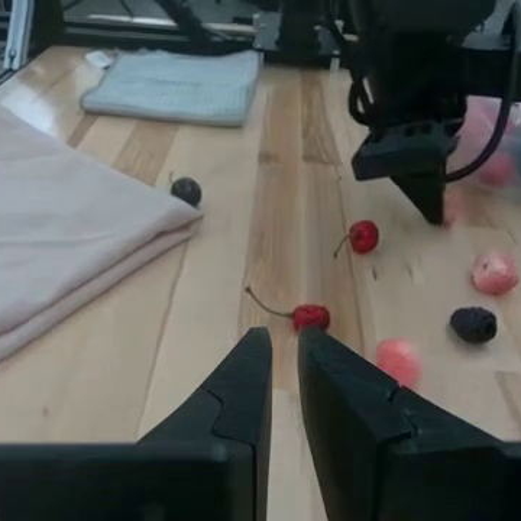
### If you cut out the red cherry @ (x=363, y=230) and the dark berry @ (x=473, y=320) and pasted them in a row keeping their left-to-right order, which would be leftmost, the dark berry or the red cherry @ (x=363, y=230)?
The red cherry

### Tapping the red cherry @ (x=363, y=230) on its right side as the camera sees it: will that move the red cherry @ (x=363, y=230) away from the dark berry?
Yes

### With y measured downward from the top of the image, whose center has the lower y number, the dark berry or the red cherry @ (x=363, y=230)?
The red cherry

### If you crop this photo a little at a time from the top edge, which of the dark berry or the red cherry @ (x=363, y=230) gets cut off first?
The red cherry

